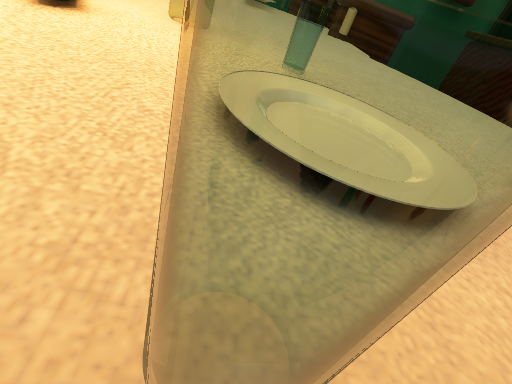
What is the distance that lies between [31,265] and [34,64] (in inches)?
9.19

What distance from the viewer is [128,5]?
0.616 meters

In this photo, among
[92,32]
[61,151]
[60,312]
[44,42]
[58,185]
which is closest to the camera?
[60,312]

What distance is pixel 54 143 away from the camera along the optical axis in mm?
193

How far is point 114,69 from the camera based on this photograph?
0.322 metres

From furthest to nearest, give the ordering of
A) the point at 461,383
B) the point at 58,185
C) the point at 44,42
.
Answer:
the point at 44,42 → the point at 58,185 → the point at 461,383

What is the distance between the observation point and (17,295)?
0.115m

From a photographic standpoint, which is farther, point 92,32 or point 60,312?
point 92,32

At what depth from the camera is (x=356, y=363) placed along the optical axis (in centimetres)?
13.6

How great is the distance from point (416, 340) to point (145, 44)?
1.529 ft

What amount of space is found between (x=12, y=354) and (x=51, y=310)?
0.017m

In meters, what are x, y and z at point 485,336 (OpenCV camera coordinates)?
(0.133, 0.084, 0.175)

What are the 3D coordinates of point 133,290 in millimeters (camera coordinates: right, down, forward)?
(-53, 43, 131)

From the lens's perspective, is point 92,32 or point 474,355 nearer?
point 474,355

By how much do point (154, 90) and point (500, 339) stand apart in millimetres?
340

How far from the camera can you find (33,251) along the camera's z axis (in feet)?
0.428

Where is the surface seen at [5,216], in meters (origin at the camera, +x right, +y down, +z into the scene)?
(-0.116, 0.011, 0.140)

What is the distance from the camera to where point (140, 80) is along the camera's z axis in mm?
320

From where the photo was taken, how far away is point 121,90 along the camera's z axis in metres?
0.286

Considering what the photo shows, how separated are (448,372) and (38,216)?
0.699ft

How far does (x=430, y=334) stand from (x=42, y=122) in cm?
27.5

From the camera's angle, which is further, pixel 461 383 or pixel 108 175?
pixel 108 175

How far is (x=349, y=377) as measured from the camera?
13.0 cm
